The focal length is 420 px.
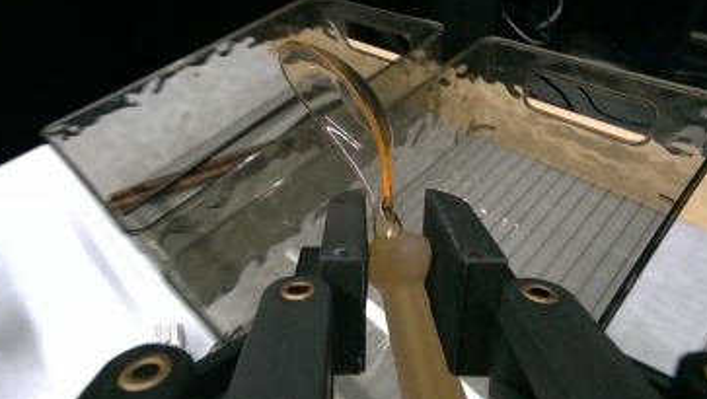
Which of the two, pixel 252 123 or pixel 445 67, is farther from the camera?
pixel 252 123

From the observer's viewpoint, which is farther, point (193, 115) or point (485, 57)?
point (193, 115)

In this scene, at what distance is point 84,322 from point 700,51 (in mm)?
1937

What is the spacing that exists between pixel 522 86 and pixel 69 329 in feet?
1.130

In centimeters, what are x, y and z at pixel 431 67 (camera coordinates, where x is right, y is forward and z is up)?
(6.0, 32.5, 10.2)

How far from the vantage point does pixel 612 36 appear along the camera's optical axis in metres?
1.415

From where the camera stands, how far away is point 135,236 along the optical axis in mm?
207

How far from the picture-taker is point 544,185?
0.956ft

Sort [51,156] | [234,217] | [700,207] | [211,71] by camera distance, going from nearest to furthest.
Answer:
[234,217]
[700,207]
[211,71]
[51,156]

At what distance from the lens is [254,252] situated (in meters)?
0.239

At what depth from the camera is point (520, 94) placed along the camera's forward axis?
12.00 inches

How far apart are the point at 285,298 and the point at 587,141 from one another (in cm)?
28.5

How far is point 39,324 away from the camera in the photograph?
0.274m

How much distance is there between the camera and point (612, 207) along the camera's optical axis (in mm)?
271

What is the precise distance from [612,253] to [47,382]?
33.7 cm

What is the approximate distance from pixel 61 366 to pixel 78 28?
0.518 metres

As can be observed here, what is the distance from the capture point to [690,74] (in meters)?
1.400

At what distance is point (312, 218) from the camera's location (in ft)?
0.854

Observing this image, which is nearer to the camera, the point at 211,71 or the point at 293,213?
the point at 293,213

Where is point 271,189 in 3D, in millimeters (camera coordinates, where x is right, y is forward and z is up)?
(-44, 229, 5)

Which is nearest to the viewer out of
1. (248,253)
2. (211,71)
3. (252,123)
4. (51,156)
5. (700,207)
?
(248,253)

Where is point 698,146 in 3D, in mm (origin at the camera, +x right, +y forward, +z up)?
(196, 239, 30)

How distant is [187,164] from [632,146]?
335 millimetres
